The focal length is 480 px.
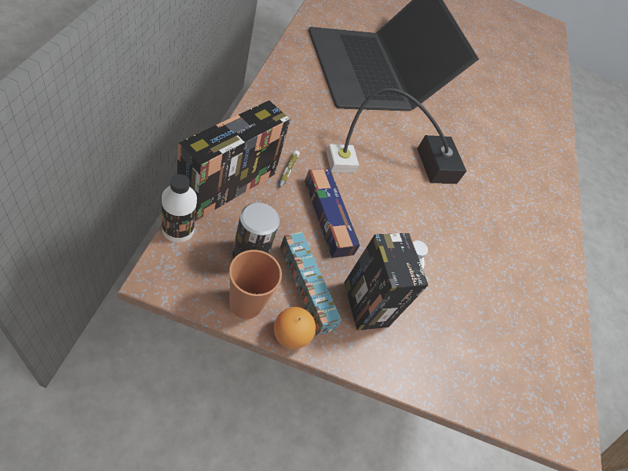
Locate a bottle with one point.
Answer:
(178, 209)

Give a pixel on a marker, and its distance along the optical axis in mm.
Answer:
(289,168), 1014 mm

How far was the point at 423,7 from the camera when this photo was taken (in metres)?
1.300

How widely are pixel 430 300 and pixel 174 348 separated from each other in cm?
101.7

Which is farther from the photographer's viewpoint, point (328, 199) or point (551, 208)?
point (551, 208)

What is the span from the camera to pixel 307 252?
34.22 inches

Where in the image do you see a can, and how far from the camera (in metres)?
(256,228), 0.775 metres

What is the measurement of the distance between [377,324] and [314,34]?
2.811 ft

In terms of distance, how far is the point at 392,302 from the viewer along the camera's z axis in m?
0.776

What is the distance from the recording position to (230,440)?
1.510 m

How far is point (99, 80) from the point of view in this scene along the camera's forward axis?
1067 millimetres

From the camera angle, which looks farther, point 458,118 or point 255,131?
point 458,118

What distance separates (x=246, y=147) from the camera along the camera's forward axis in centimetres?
84.3

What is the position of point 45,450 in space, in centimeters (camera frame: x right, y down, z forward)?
(-77.0, 61.5, 137.3)

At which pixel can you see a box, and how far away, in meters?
[310, 282], 0.835 meters

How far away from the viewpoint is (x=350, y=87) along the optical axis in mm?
1225

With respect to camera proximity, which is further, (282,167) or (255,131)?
(282,167)

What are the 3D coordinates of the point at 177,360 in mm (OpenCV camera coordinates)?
(-459, 419, 1605)

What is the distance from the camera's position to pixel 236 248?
32.98 inches

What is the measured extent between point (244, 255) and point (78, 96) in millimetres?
563

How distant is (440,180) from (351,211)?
0.252 metres
